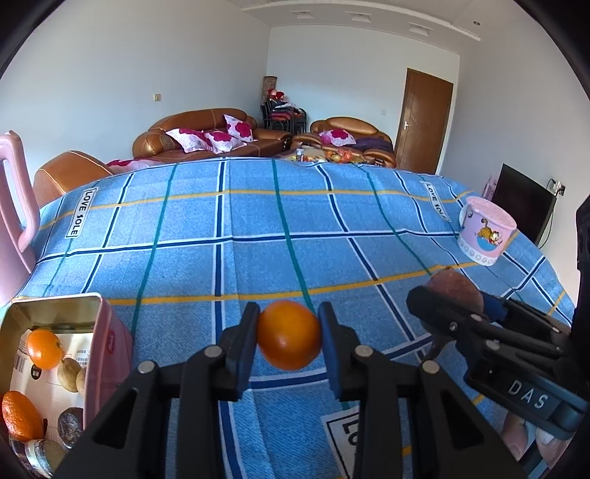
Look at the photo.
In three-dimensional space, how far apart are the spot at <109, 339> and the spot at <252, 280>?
approx 0.4 feet
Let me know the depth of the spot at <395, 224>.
Approximately 1.0 feet.
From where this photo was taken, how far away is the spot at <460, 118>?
Looks like 8.0 feet.
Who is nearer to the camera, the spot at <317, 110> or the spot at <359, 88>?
The spot at <359, 88> is nearer the lens.
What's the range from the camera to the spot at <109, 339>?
0.3 feet from the camera.
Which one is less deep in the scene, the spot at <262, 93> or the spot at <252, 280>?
It looks like the spot at <252, 280> is nearer.
